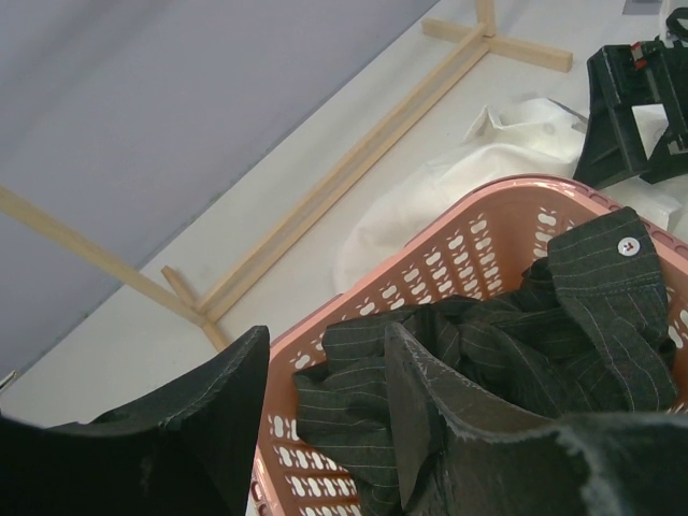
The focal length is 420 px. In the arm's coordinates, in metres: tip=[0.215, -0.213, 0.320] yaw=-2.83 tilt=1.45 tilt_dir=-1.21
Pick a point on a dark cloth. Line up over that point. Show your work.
Dark cloth: at (576, 341)
Going straight down, the gripper lands at: (456, 465)
Gap right in the image ≈ 0.111 m
Gap up in the image ≈ 0.059 m
Image right, in the arm's axes = (cos(yaw), sin(yaw)) = (cos(-2.83), sin(-2.83)) = (-0.952, -0.307)
Image up, in the arm's axes = (-sin(yaw), cos(yaw)) = (0.307, -0.952)
Move = gap right * image right + gap up * image up = 0.111 * (-0.952, -0.307) + 0.059 * (0.307, -0.952) = (-0.088, -0.090) m
New position = tip + move = (0.215, -0.213) + (-0.088, -0.090) = (0.127, -0.303) m
Distance to move = sqrt((-0.088)^2 + (-0.090)^2) = 0.126 m
Lined up before moving (within 0.02 m)? 0.126 >= 0.02, so no
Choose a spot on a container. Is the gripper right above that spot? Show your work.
Container: at (474, 253)
Going straight down, the gripper lands at: (456, 465)
Gap right in the image ≈ 0.055 m
Gap up in the image ≈ 0.145 m
Image right, in the arm's axes = (cos(yaw), sin(yaw)) = (cos(-2.83), sin(-2.83)) = (-0.952, -0.307)
Image up, in the arm's axes = (-sin(yaw), cos(yaw)) = (0.307, -0.952)
Move = gap right * image right + gap up * image up = 0.055 * (-0.952, -0.307) + 0.145 * (0.307, -0.952) = (-0.008, -0.155) m
New position = tip + move = (0.215, -0.213) + (-0.008, -0.155) = (0.207, -0.368) m
Distance to move = sqrt((-0.008)^2 + (-0.155)^2) = 0.155 m
Lined up (within 0.02 m)? 0.155 >= 0.02, so no
